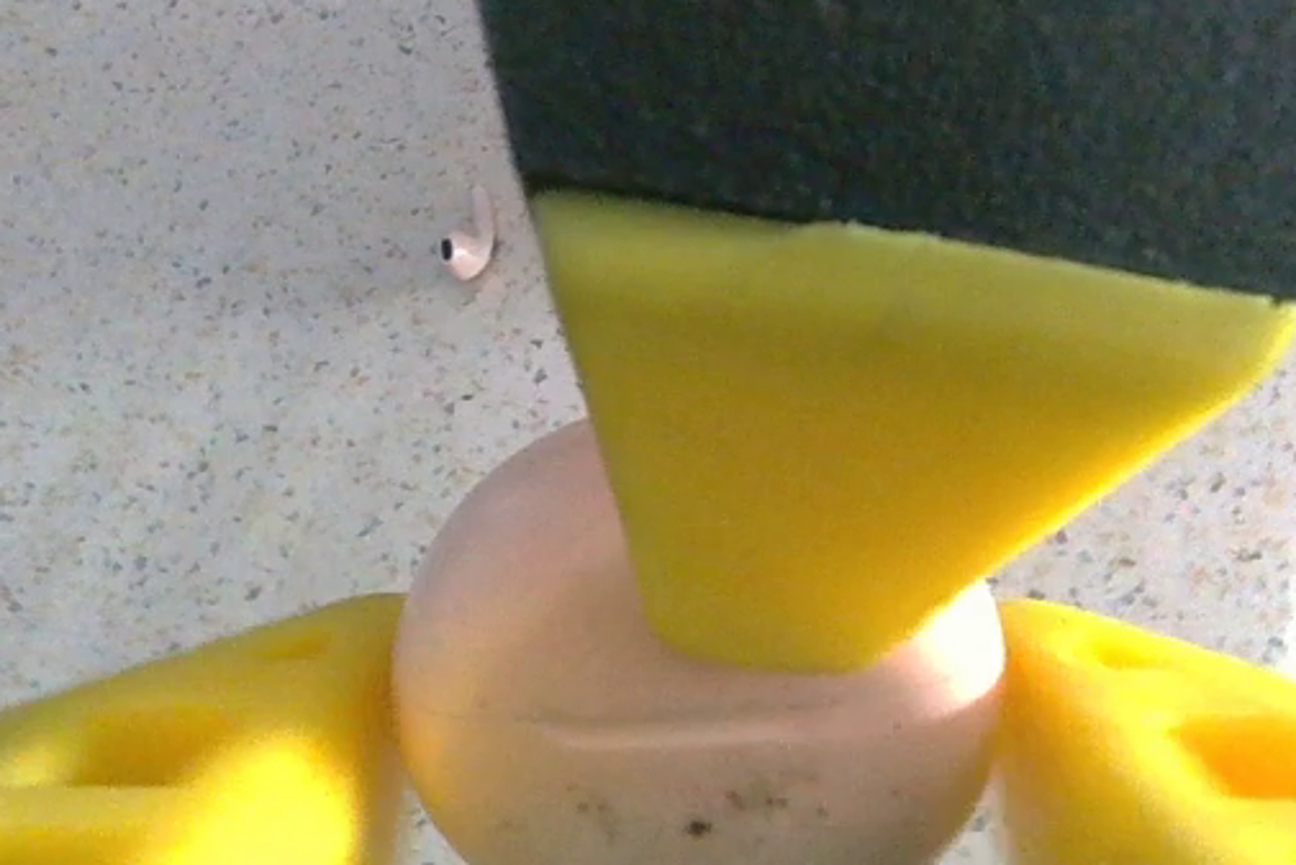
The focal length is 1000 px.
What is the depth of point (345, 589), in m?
0.258
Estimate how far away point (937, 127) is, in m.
0.041
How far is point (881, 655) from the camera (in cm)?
6.8
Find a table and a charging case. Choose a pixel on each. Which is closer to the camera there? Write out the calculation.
Table: at (147, 6), depth ≈ 35.7 cm
Charging case: at (637, 814), depth ≈ 7.0 cm
Comparison: 7.0 < 35.7
Closer to the camera: charging case
